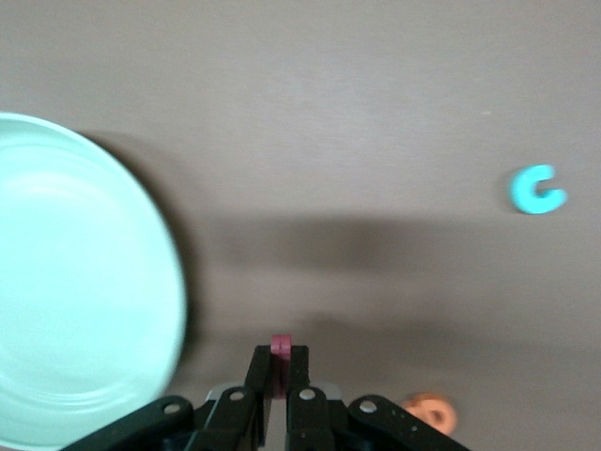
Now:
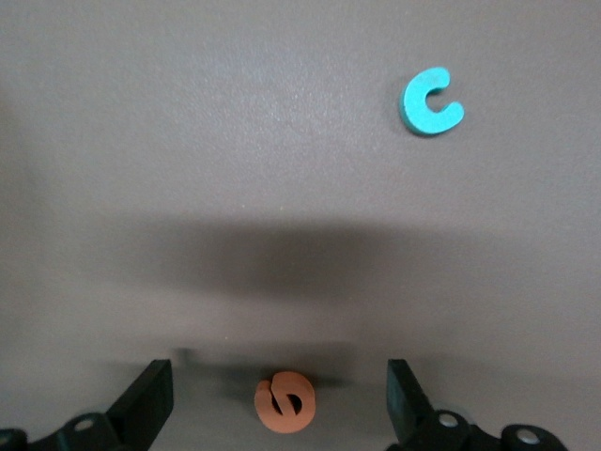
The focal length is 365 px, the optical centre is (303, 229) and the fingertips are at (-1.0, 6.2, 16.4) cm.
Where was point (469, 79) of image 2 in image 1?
[568, 170]
